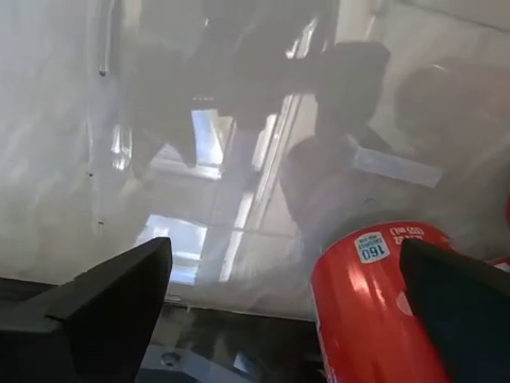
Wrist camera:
lateral offset of the red can at (x=376, y=344) from the gripper fingers?
a) left: 2.6 cm
b) right: 2.6 cm
=> b
Seen from my wrist camera, is the red can at (x=376, y=344) above or below my line, and how far?
a) up: 2.4 cm
b) down: 2.4 cm
=> b
